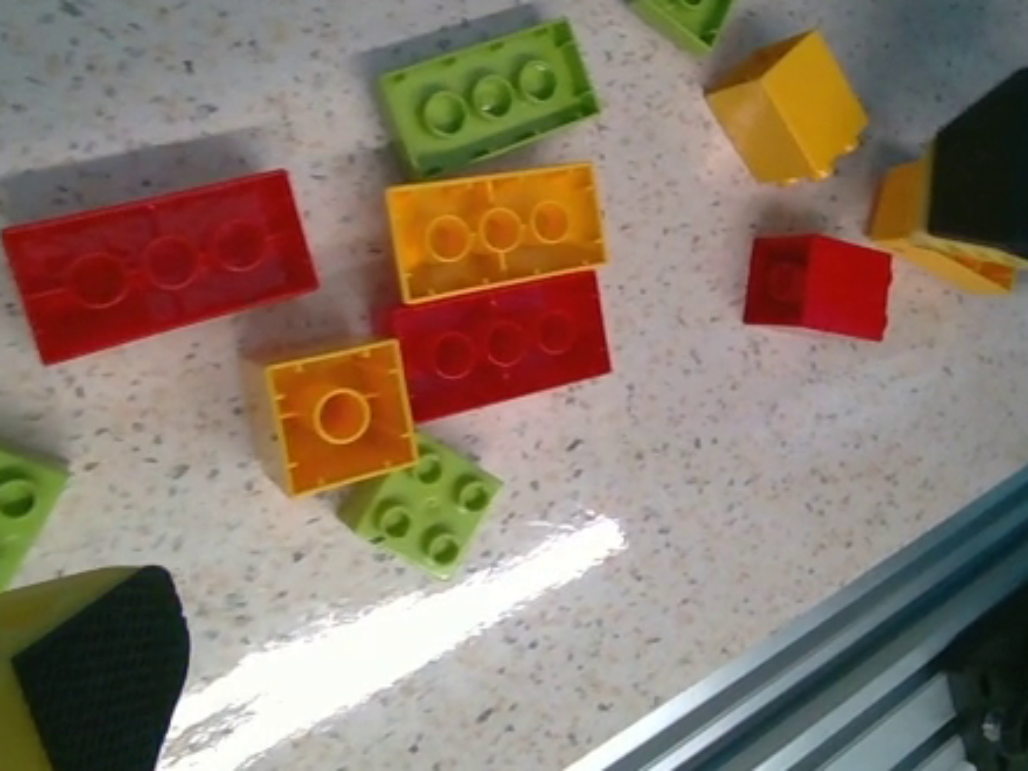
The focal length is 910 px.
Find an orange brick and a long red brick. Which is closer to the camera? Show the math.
Orange brick: at (496, 230), depth ≈ 25.9 cm
Long red brick: at (160, 262), depth ≈ 21.3 cm
Compare the depths: 21.3 < 25.9
Closer to the camera: long red brick
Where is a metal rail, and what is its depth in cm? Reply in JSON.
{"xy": [905, 660], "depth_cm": 36.4}
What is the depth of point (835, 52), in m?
0.35
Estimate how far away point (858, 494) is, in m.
0.35
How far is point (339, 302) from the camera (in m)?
0.26
